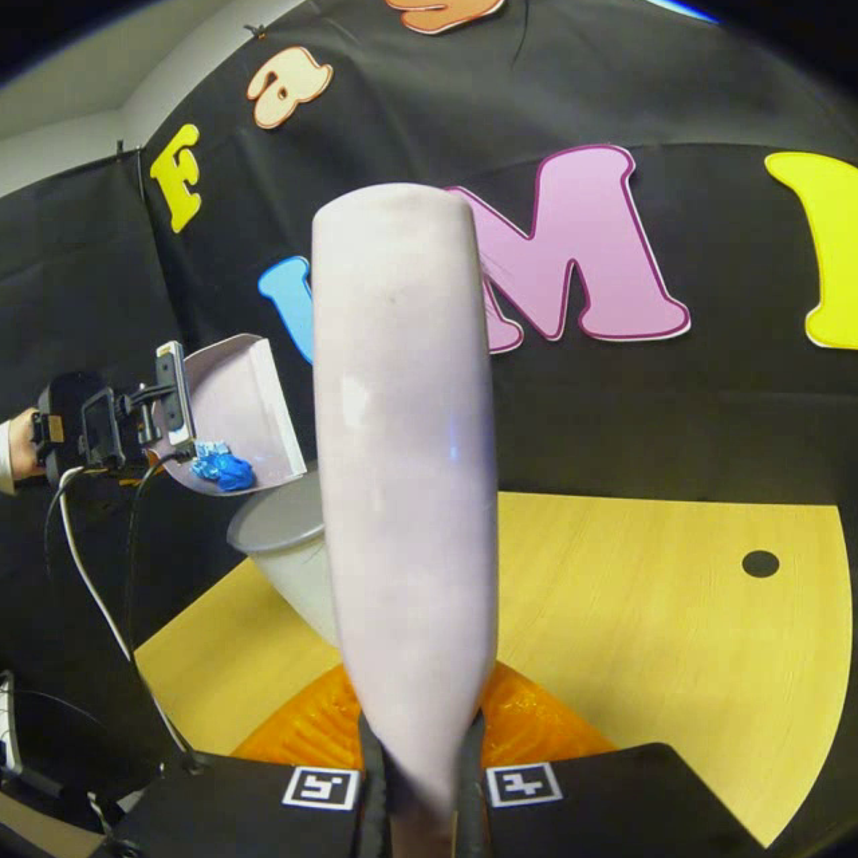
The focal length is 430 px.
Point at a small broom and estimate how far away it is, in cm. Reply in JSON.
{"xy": [409, 495], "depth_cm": 8.5}
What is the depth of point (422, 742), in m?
0.09
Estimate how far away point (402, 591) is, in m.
0.09
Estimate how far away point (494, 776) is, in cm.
6.1
